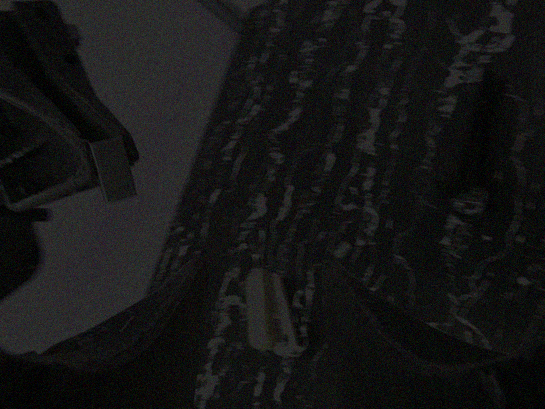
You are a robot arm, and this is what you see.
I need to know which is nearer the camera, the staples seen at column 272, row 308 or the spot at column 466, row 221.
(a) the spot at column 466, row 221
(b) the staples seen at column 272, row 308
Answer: a
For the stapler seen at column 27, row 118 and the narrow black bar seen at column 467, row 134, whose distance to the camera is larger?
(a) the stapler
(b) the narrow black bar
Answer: b
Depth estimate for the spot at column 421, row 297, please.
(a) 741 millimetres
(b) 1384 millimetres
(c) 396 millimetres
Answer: c
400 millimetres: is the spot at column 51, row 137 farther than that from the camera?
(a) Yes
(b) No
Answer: b
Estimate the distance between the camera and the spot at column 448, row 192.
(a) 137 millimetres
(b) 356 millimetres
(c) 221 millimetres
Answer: b
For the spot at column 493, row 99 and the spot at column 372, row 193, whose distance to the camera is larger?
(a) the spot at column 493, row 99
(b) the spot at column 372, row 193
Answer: b
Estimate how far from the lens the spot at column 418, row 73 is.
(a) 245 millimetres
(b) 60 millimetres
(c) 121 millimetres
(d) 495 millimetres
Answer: d
